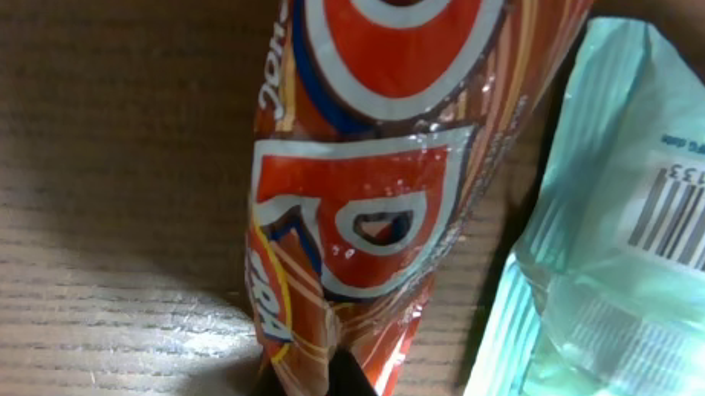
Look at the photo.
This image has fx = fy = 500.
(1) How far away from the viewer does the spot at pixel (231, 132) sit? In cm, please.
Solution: 8.4 cm
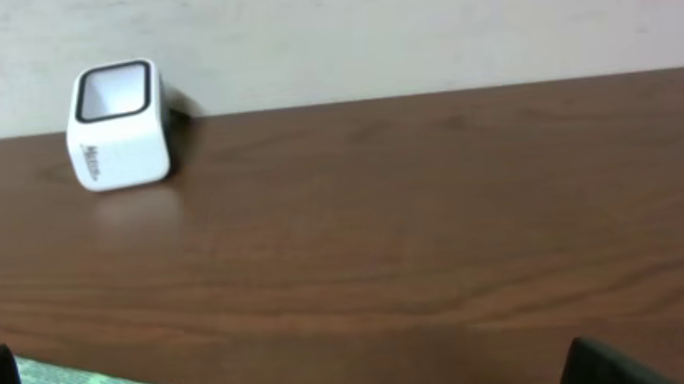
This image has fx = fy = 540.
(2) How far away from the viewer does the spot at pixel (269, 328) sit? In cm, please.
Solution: 32.3 cm
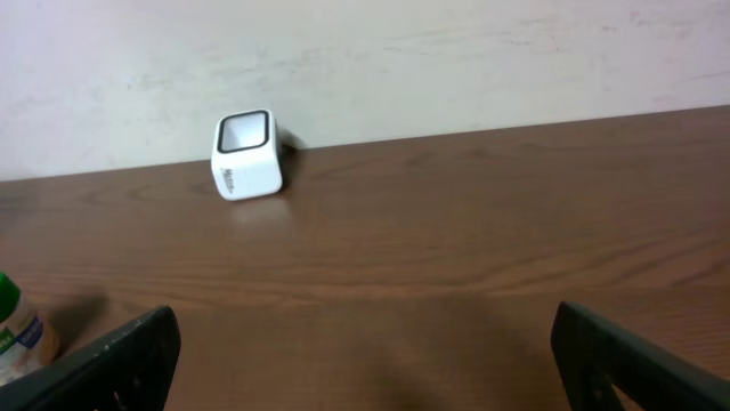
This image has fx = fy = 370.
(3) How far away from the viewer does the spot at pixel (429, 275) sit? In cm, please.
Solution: 33.0 cm
